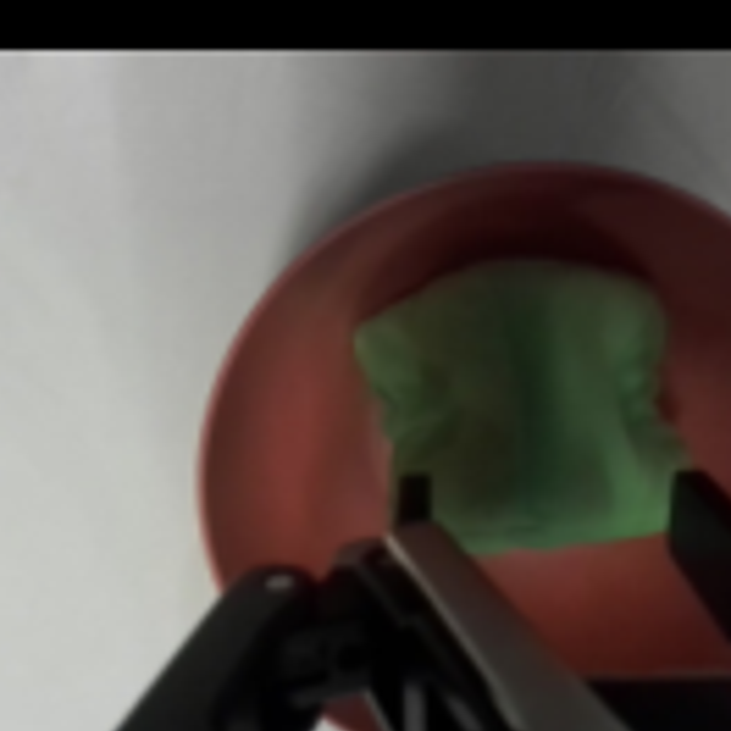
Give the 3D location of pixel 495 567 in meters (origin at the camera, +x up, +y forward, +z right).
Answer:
(-0.074, 0.239, 0.048)

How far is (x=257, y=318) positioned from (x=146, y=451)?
4.08 inches

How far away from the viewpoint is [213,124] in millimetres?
218

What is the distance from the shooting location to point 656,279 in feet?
0.65

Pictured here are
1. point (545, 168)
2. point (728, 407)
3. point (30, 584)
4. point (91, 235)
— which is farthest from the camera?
point (30, 584)

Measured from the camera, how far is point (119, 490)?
247 mm

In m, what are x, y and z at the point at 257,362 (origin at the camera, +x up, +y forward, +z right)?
(0.000, 0.181, -0.028)

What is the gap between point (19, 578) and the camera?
10.13 inches

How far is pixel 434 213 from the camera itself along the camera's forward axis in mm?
177

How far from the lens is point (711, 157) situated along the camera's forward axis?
20.9 centimetres

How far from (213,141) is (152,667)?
7.72 inches

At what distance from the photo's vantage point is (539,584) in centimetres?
23.8

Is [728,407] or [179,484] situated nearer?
[728,407]

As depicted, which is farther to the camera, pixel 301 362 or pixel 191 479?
pixel 191 479

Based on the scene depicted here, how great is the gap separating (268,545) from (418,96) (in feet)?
0.48

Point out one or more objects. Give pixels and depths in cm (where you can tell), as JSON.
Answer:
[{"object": "pink bowl", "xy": [274, 401], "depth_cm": 20.1}, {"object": "green triangle", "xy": [523, 407]}]

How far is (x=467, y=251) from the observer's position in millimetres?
202

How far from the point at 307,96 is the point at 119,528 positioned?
0.16m
